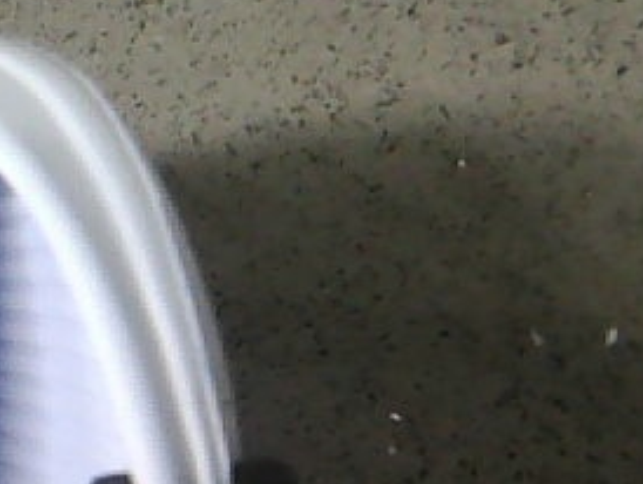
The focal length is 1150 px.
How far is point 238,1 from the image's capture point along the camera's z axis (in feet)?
1.102

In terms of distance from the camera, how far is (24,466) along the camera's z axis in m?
0.145

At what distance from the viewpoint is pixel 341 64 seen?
309mm

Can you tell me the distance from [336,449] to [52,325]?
144 mm

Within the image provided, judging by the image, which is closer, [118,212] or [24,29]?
[118,212]

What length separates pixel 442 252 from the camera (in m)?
0.276

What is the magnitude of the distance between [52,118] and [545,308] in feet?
0.516

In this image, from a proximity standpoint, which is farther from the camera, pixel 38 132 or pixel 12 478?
pixel 12 478

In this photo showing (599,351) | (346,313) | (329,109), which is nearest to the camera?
(599,351)

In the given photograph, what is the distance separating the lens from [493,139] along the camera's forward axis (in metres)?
0.279

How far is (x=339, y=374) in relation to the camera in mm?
281

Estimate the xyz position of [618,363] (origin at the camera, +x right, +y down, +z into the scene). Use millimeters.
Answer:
(61, 25, 248)

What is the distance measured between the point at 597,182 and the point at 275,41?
0.105 metres

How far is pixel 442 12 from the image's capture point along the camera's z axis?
29.8cm

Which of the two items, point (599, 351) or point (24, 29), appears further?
point (24, 29)

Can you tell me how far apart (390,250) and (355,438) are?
4.6 centimetres

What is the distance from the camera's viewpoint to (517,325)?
0.859ft

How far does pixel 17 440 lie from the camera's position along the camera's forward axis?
0.477ft

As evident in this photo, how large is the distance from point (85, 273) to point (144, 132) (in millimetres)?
232

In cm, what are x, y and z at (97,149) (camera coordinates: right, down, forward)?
(-2.4, -1.0, 12.3)

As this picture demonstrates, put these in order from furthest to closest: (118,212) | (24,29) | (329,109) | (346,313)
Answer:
(24,29)
(329,109)
(346,313)
(118,212)

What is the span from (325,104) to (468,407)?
92 mm

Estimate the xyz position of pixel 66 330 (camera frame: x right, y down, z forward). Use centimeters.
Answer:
(-3.2, 1.1, 14.1)
